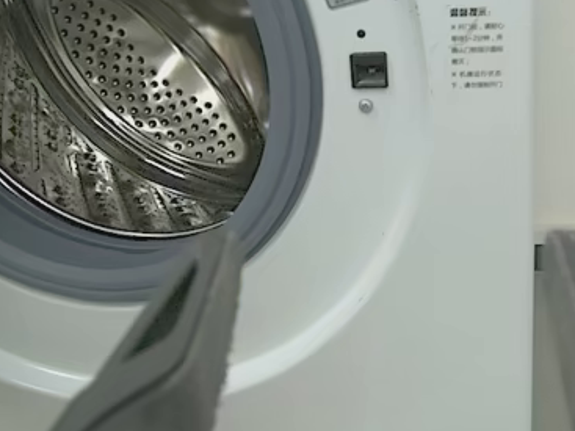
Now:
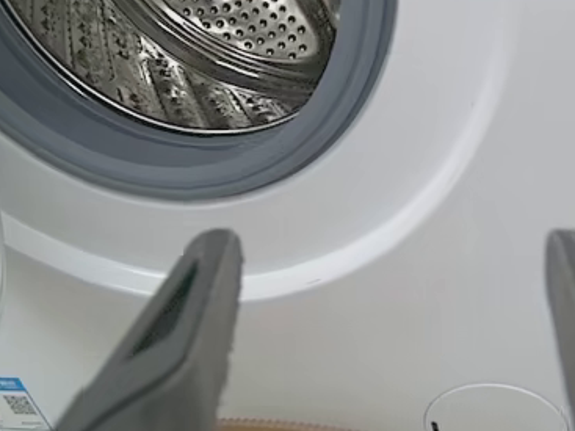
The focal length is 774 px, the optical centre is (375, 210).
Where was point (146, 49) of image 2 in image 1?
[76, 142]
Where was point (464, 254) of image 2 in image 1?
[367, 372]
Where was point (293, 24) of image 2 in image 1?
[224, 131]
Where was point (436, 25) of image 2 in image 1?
[354, 159]
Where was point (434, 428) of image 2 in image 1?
out of view
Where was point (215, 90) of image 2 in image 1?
[140, 187]
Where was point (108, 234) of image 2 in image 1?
[16, 328]
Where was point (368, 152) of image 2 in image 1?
[283, 269]
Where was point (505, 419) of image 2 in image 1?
out of view
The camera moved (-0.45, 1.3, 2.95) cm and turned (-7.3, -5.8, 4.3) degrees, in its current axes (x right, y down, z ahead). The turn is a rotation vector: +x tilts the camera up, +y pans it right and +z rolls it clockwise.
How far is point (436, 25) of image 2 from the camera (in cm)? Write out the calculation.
Match in image 1: (354, 159)
Lens distortion: small
Without the rotation = (354, 159) rotated by (7.3, 5.8, -4.3) degrees = (425, 57)
Disparity in y = 57 − 25 = 32 px
Pixels from centre = 57 − 210 = -153 px
Depth = (focal length × move down − pixels from centre × move ahead) ÷ disparity = (774 × 1.3 − (-153) × 2.95) ÷ 32 = (1006.2 − (-451.35)) ÷ 32 = 1457.55 ÷ 32 = 45.5 cm
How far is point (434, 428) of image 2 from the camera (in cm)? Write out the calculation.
Match in image 1: out of view, so can't triangulate
Estimated depth ≈ 62.8 cm
